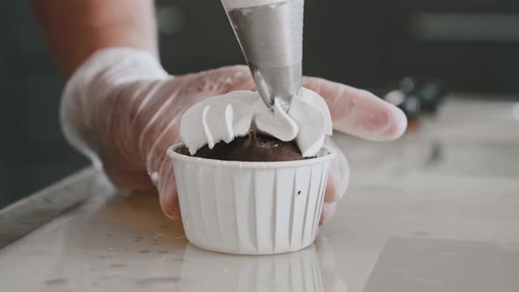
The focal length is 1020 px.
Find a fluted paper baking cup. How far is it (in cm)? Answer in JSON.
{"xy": [252, 201], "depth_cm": 40.7}
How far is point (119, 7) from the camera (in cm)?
64.2
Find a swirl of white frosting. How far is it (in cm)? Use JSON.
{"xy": [258, 114], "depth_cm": 41.9}
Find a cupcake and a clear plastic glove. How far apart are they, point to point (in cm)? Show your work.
Cupcake: pixel (252, 173), depth ≈ 40.2 cm
Clear plastic glove: pixel (153, 112), depth ≈ 49.0 cm
Gap across the image ≈ 5.6 cm
Depth gap = 49.0 - 40.2 = 8.8 cm
Total distance = sqrt(gap across the image^2 + depth gap^2) = sqrt(5.6^2 + 8.8^2) = 10.4 cm
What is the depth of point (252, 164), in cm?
40.0
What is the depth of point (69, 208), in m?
0.492
